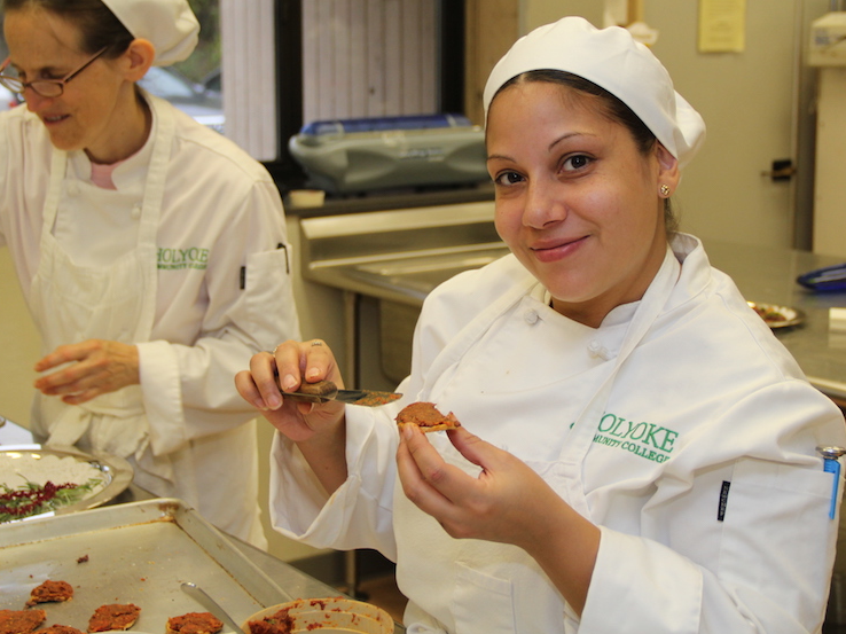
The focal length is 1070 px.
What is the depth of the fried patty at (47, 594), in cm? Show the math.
Edges: (26, 603), (72, 596)
Physical size ≈ 5.9 cm
Size in pixels = √((72 − 26)² + (603 − 596)²) = 47 px
Distance from the camera = focal length × physical size ÷ size in pixels = 1070 × 5.9 ÷ 47 = 134.3 cm
